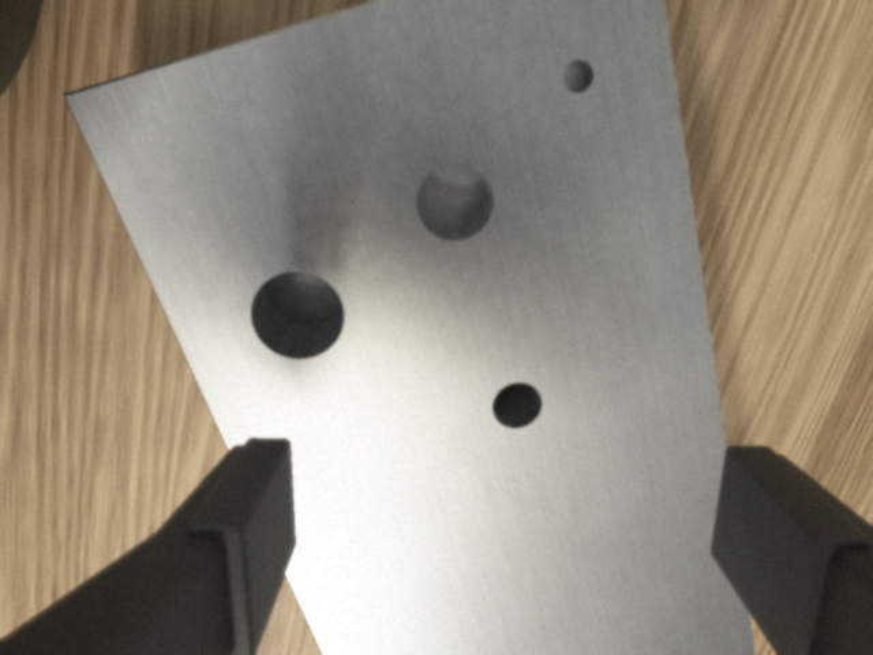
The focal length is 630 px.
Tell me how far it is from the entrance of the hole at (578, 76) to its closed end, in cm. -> roughly 0.5 centimeters
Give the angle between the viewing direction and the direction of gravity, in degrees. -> roughly 20 degrees
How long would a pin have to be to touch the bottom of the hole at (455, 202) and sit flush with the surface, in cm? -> roughly 0.8 centimeters
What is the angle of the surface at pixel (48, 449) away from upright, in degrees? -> roughly 90 degrees
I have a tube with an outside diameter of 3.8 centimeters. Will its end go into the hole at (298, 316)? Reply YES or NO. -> NO
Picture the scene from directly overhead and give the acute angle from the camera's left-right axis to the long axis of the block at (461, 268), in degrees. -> roughly 74 degrees
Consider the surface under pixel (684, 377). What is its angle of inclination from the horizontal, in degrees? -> roughly 0 degrees
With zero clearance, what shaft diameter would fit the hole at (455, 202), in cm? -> roughly 1.4 centimeters
